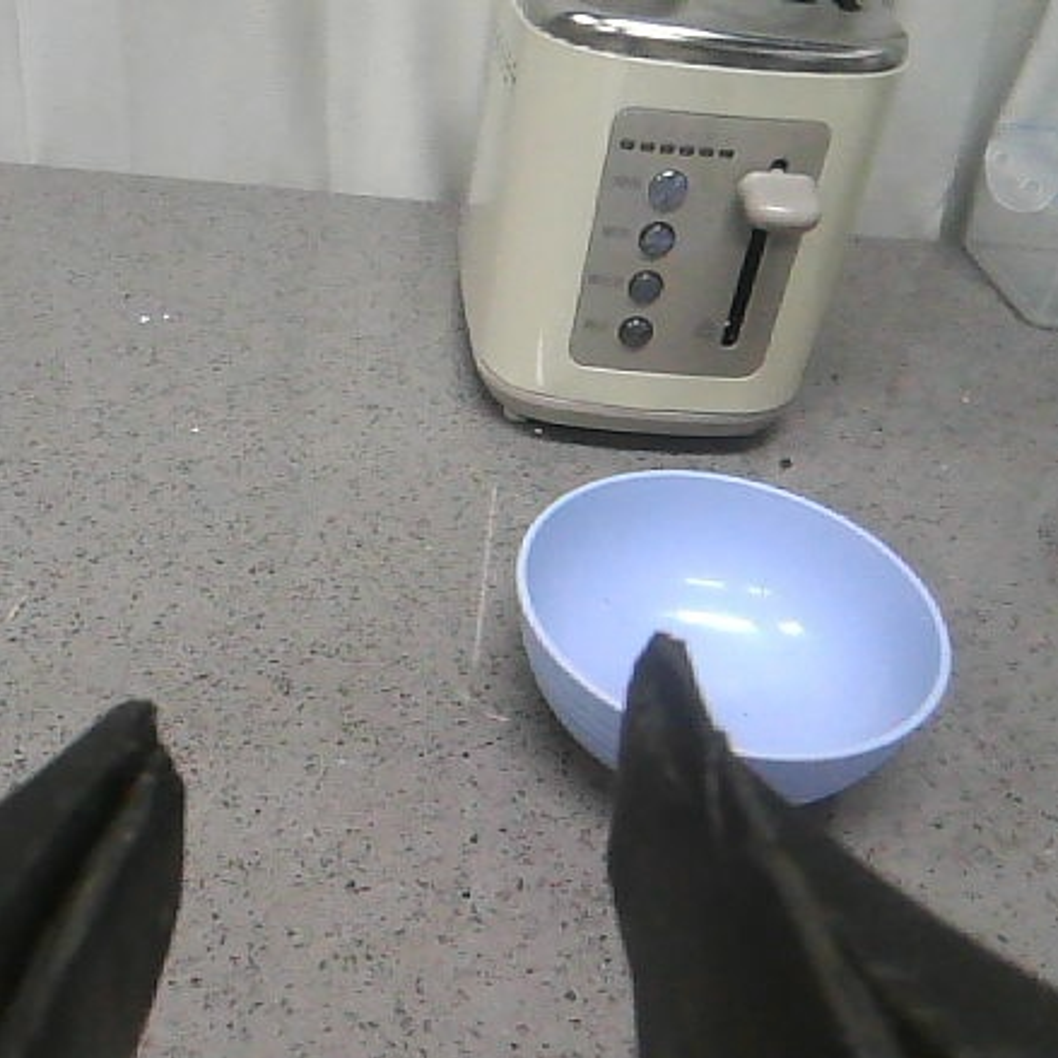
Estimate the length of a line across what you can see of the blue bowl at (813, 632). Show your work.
True size ~ 12.8 cm
Edges: (519, 593), (948, 674)
Size in pixels = sqrt((948 - 519)**2 + (674 - 593)**2) = 437 px
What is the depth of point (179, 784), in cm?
11.1
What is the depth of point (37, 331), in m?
0.572
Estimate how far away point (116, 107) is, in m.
0.706
